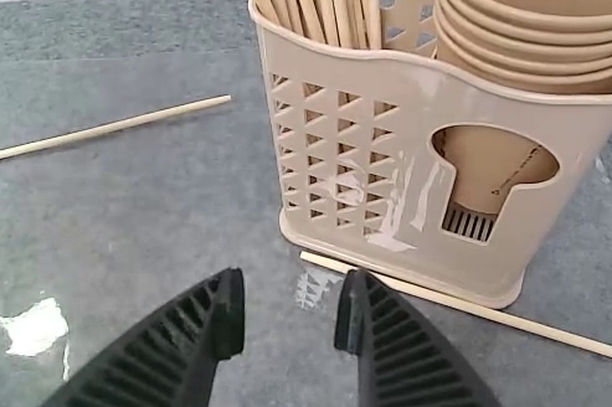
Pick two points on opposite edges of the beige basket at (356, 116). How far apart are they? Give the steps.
Physical span ≈ 13.6 cm
Opposite edges: (260, 55), (576, 184)
Span in the image = sqrt((576 - 260)^2 + (184 - 55)^2) = 341 px
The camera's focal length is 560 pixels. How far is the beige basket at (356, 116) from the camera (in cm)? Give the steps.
Depth = focal length * physical span / span in the image = 560 * 13.6 / 341 = 22.3 cm
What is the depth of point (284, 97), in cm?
24.3
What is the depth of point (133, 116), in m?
0.411
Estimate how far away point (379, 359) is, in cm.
10.1
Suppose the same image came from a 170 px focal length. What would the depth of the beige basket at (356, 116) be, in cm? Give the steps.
Depth = focal length * physical span / span in the image = 170 * 13.6 / 341 = 6.8 cm
